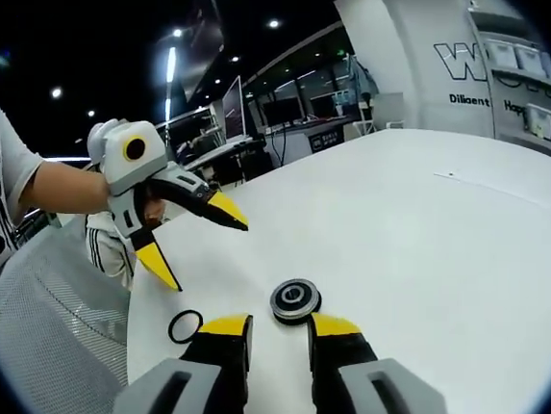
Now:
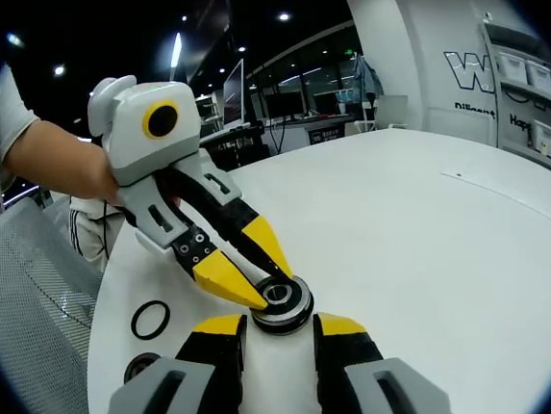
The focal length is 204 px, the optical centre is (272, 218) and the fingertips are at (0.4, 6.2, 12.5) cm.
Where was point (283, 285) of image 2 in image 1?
[297, 287]
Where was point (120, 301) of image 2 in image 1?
[154, 314]
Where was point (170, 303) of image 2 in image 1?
[202, 311]
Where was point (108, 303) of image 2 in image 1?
[141, 317]
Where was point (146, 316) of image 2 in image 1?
[181, 324]
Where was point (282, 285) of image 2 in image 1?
[296, 287]
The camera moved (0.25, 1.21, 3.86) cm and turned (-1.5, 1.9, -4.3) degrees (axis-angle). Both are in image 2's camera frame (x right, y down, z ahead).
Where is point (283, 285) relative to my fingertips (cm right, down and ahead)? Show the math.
Match in image 1: (297, 287)
Lens distortion: small
With the camera's turn undone = (297, 287) rotated by (1.5, -1.9, 4.3) degrees = (285, 282)
Parallax in y = 282 − 285 = -3 px, too small to triangulate
Depth ≈ 13.1 cm
Right of the camera = (x − centre x) × depth ÷ focal length = (283 − 272) × 13.1 ÷ 204 = 0.7 cm
Down from the camera = (y − centre y) × depth ÷ focal length = (285 − 218) × 13.1 ÷ 204 = 4.3 cm
From the fingertips = (right, down, depth) − fingertips = (0.7, 4.3, 13.1) − (0.4, 6.2, 12.5) = (0.3, -1.9, 0.6) cm
Between the fingers? maybe
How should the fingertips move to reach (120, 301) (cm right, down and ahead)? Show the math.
Match in image 1: (154, 314)
Lens distortion: too large to triangulate
Depth ≈ 16.5 cm
Right of the camera ≈ -16.8 cm
Down from the camera ≈ 9.2 cm
From the fingertips = (right, down, depth) − fingertips = (-16.8, 9.2, 16.5) − (0.4, 6.2, 12.5) = (-17.2, 3.0, 4.0) cm
Between the fingers? no
